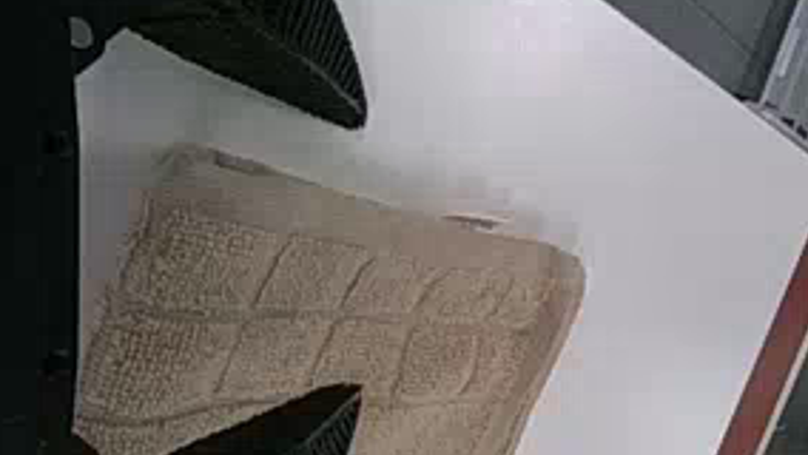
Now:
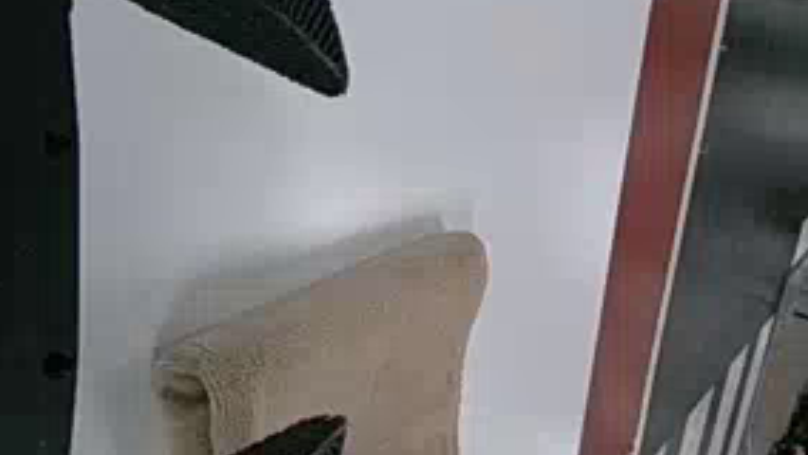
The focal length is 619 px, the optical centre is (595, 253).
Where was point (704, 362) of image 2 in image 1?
out of view
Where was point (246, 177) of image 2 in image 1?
out of view
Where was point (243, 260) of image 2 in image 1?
out of view
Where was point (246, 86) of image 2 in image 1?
out of view
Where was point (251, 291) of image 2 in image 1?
out of view
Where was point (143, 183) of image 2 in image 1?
out of view
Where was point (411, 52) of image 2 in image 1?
out of view
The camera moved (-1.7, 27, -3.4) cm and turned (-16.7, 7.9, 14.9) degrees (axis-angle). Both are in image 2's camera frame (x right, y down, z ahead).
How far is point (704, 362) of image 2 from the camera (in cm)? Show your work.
Match in image 1: out of view, so can't triangulate
Depth by eye ~ 462.8 cm
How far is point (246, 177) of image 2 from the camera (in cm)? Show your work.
Match in image 1: out of view, so can't triangulate
Depth by eye ~ 28.0 cm
